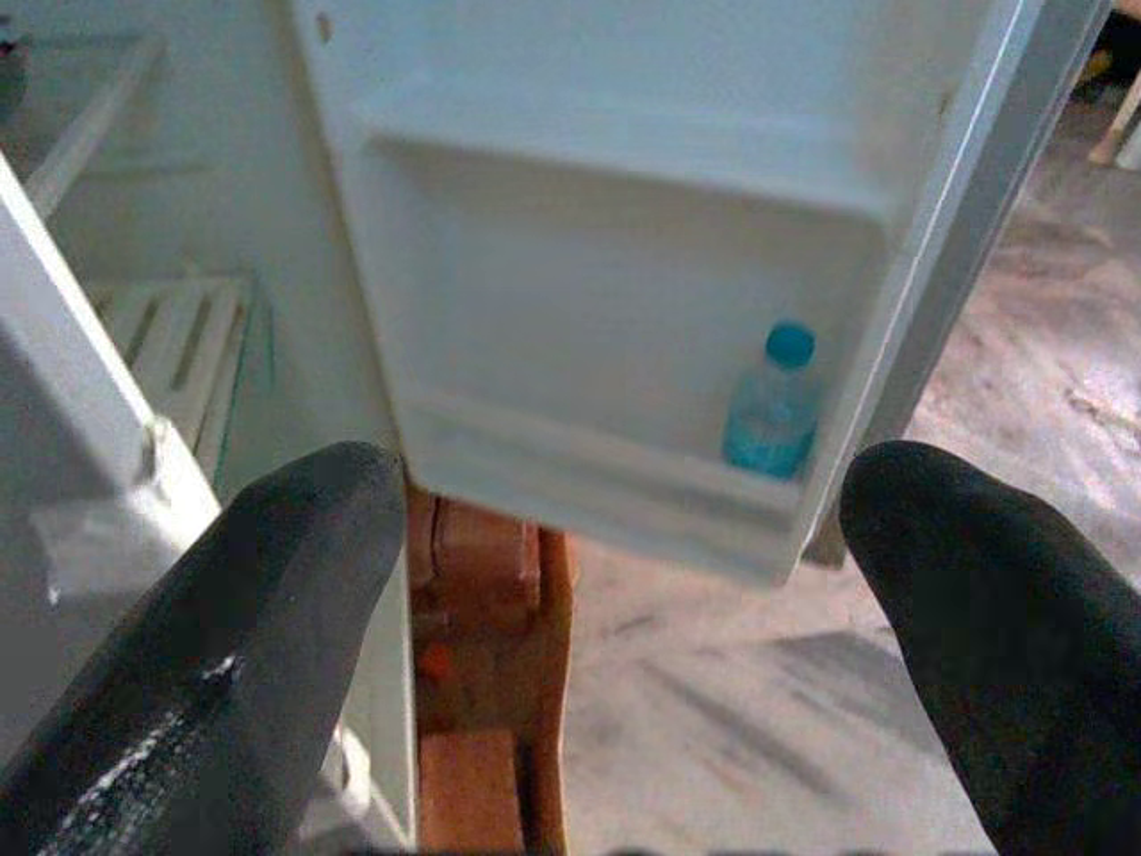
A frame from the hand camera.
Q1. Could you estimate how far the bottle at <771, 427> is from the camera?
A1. approx. 467 mm

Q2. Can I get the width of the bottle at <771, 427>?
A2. approx. 52 mm

